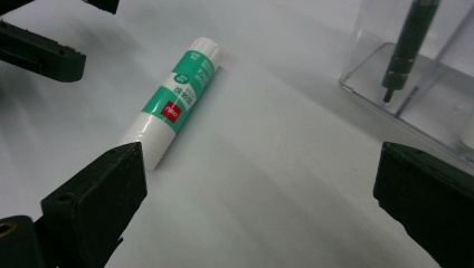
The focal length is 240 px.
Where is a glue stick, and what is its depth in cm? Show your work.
Location: (153, 130)
Opposite edges: (157, 90), (189, 111)
Size in the image = sqrt((189 - 157)^2 + (111 - 90)^2) = 38 px
Actual size: about 2.3 cm
Distance from the camera = focal length * actual size / size in the image = 240 * 2.3 / 38 = 14.5 cm
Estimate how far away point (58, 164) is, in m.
0.162
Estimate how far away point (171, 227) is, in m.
0.129
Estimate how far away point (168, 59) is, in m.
0.204
